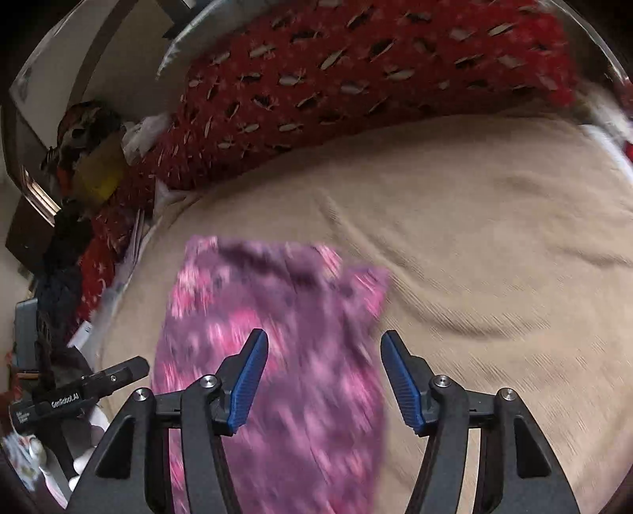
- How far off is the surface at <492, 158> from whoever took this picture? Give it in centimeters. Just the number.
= 18.3
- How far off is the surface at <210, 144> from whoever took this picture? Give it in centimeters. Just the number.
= 44.9
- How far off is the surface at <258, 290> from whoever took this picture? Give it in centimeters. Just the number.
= 18.3
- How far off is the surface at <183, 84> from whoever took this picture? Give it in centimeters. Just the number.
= 32.9
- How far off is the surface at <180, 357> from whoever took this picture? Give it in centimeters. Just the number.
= 17.3
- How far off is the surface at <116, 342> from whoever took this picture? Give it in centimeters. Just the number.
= 34.1
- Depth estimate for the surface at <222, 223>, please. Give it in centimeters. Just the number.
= 33.8
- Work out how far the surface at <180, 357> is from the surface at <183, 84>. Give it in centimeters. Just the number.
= 51.1
